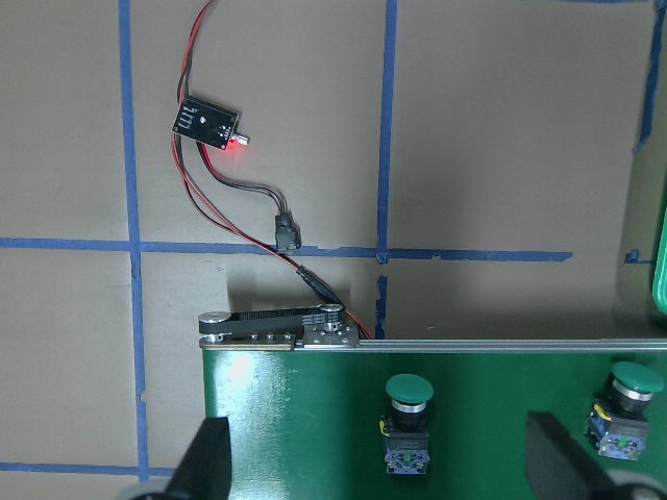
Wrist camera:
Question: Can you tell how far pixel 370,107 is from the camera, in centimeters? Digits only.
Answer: 45.1

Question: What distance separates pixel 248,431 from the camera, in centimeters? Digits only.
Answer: 42.4

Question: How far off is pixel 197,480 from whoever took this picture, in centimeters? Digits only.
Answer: 11.4

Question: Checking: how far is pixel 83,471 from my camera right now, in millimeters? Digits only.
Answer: 510

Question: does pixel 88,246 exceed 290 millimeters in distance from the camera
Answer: yes

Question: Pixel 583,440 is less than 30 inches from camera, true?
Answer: yes

